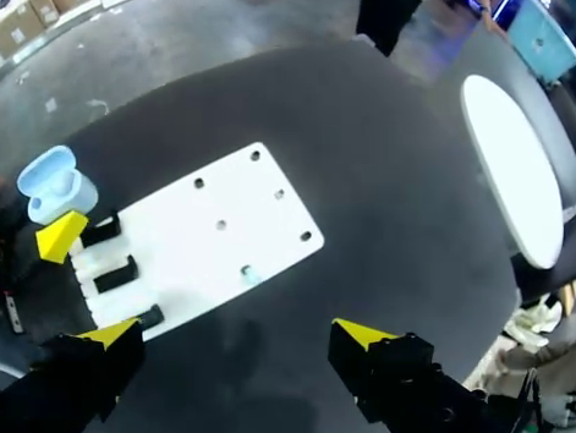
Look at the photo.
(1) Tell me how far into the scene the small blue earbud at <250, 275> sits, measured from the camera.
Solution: Approximately 28.1 centimeters.
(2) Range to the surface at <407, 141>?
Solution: The depth is 39.7 centimeters.
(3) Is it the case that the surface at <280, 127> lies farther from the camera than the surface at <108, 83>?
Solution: no
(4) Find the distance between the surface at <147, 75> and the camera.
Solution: That's 122.7 centimeters.
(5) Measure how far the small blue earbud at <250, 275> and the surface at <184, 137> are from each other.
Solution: roughly 20.8 centimeters
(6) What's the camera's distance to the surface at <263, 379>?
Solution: The camera is 25.4 centimeters from the surface at <263, 379>.
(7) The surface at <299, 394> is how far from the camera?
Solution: Somewhere near 25.6 centimeters.
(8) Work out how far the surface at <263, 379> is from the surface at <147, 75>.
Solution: 164.1 centimeters
